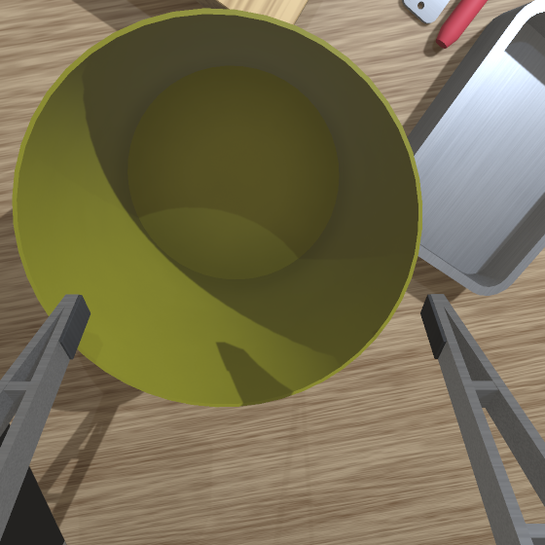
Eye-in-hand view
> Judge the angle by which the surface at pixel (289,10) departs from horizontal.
Roughly 0°
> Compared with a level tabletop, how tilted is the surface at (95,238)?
Roughly 90°
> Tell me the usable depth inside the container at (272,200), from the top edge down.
Roughly 0.134 metres
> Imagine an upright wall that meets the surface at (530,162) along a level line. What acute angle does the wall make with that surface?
Roughly 90°
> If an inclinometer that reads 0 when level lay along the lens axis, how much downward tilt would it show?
Roughly 69°
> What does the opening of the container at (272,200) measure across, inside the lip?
Roughly 0.134 metres
